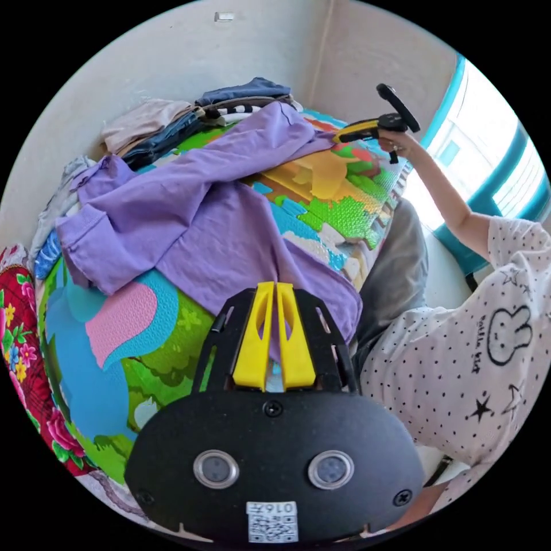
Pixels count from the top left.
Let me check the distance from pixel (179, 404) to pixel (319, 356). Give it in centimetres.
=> 6 cm
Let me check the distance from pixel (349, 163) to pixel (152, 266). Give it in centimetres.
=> 60 cm
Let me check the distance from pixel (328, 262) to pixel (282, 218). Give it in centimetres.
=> 12 cm
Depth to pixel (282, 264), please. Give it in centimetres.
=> 25 cm
